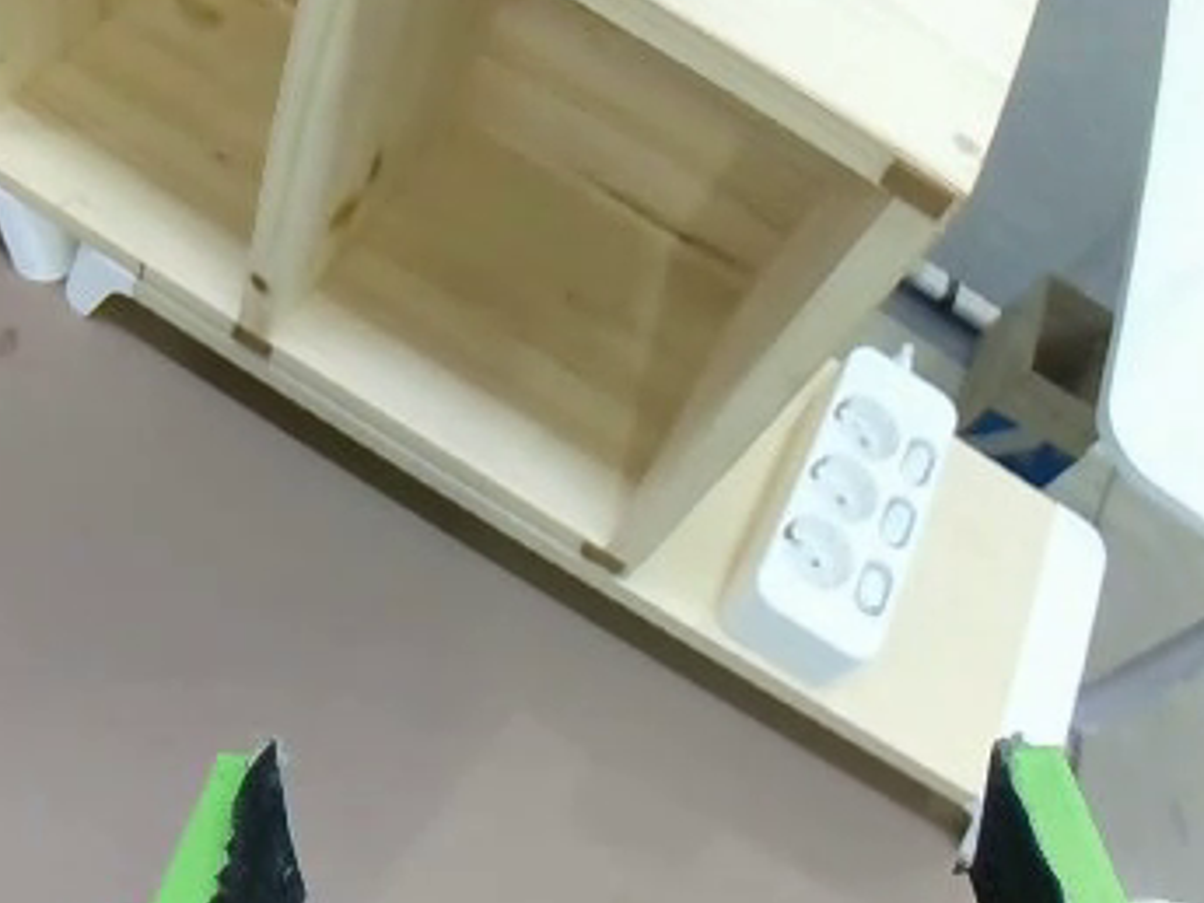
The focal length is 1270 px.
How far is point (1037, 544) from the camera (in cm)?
69.8
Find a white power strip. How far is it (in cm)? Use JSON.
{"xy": [824, 572], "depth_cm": 57.9}
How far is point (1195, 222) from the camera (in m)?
1.06
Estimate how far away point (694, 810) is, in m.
0.60
